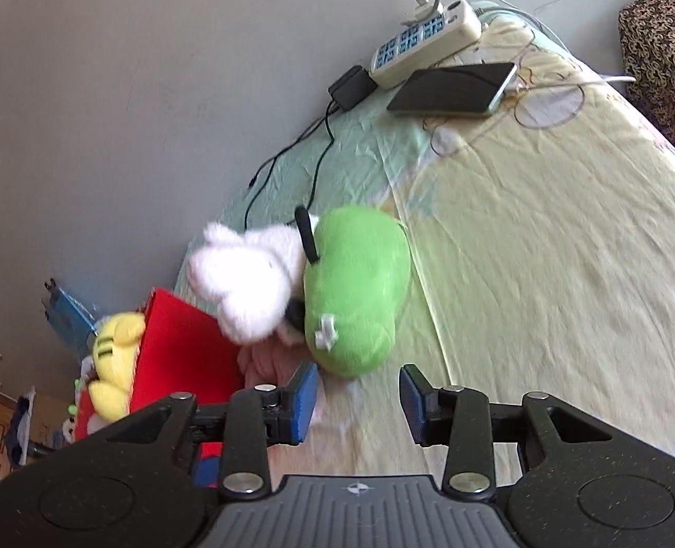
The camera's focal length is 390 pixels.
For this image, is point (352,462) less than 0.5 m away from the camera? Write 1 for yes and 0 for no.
1
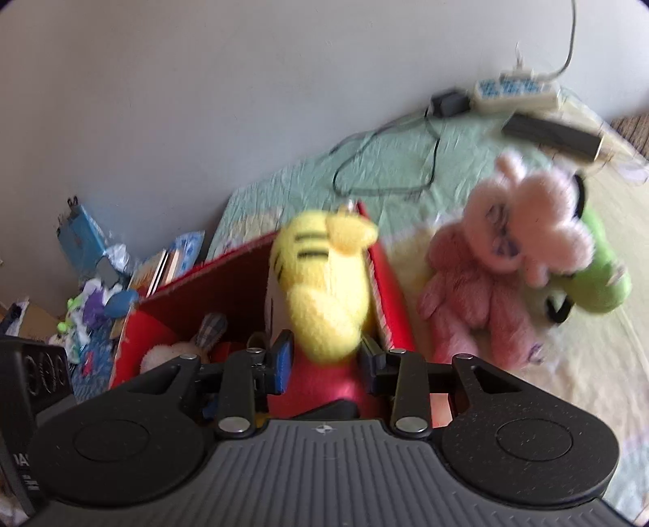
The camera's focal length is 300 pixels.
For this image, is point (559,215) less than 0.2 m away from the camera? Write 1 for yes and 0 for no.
1
